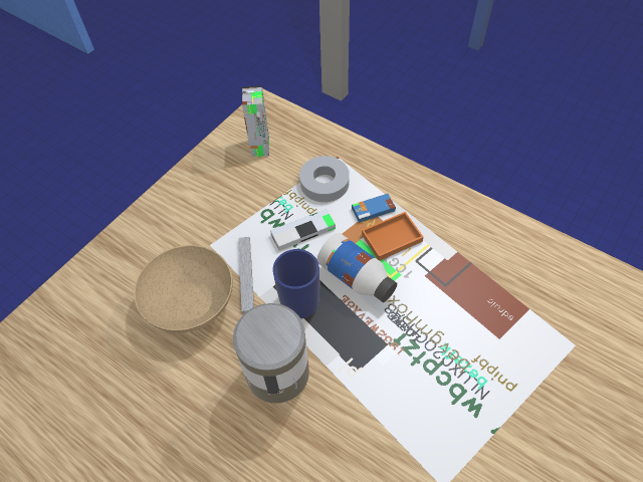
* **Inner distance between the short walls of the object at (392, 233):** 0.064m
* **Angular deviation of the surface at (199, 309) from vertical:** 89 deg
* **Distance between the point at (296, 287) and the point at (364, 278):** 0.093m
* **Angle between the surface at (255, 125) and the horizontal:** 90 deg
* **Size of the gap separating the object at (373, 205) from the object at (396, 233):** 0.014m
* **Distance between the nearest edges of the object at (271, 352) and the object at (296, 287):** 0.034m
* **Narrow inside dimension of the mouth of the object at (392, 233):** 0.043m
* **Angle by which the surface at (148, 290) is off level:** 53 deg
